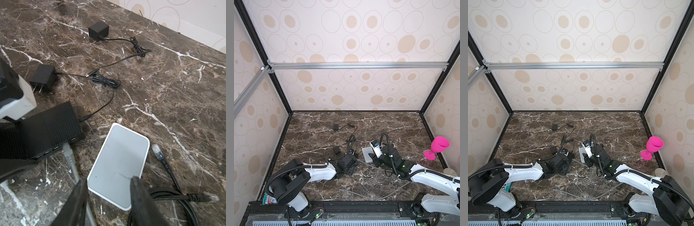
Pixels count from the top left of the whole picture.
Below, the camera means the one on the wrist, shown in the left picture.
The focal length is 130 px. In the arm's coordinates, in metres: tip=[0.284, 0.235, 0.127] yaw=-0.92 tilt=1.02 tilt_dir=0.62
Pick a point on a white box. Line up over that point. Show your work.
White box: pixel (120, 156)
Going straight down, the gripper lands at: (104, 188)
Gap right in the picture ≈ 0.024 m
Gap up in the picture ≈ 0.041 m
Picture right, in the arm's axes = (cos(yaw), sin(yaw)) = (cos(-0.92), sin(-0.92)) = (0.606, -0.796)
Picture up, in the arm's axes = (-sin(yaw), cos(yaw)) = (0.796, 0.606)
Move = gap right × picture right + gap up × picture up = 0.024 × (0.606, -0.796) + 0.041 × (0.796, 0.606) = (0.047, 0.006) m
New position = tip + move = (0.284, 0.235) + (0.047, 0.006) = (0.331, 0.241) m
Length of the move = √(0.047² + 0.006²) = 0.047 m
Lined up before the move (within 0.02 m)? 0.047 ≥ 0.02, so no
